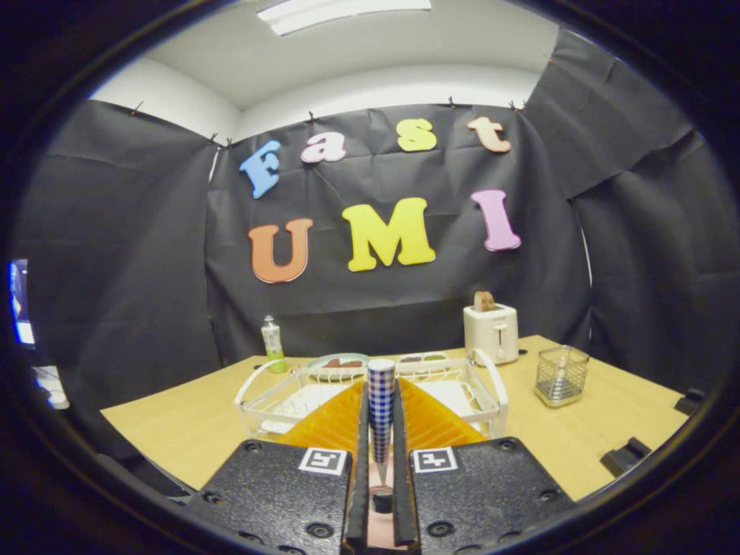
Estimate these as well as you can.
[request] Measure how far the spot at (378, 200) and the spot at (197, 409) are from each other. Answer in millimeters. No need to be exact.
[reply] 1055 mm.
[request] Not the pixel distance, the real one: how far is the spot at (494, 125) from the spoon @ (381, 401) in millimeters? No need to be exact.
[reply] 1475 mm.
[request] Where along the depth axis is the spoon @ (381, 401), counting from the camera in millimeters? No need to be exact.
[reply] 107 mm.
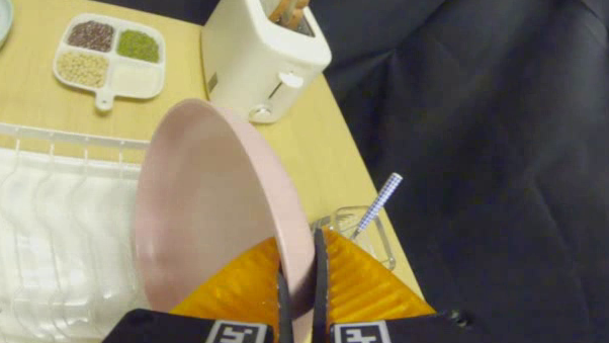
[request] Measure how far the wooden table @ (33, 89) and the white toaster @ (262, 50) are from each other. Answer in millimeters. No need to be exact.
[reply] 332 mm.
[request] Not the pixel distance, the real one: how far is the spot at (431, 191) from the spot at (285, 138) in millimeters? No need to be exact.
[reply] 553 mm.
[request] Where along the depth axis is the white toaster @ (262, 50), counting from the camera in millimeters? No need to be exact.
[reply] 387 mm.
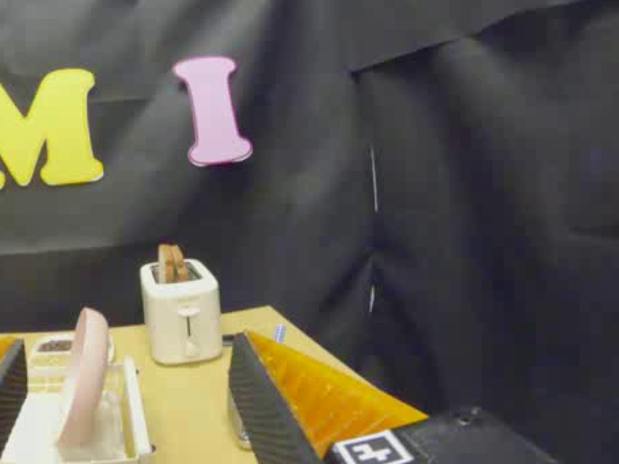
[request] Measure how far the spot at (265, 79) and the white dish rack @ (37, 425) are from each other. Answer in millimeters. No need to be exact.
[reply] 1025 mm.
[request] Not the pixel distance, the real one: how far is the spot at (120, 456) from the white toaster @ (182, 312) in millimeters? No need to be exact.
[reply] 317 mm.
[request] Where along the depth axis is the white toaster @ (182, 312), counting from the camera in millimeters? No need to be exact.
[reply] 708 mm.
